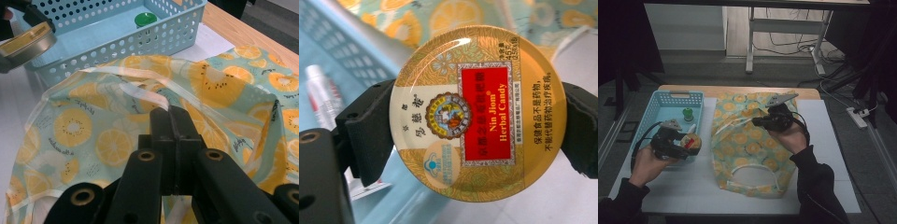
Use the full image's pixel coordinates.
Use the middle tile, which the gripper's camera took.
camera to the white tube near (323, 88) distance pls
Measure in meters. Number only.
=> 0.186
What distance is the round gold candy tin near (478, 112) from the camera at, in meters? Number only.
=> 0.072
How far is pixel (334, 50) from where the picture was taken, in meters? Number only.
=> 0.196
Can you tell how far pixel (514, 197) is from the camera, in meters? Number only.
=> 0.188
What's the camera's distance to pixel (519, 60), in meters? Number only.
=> 0.071
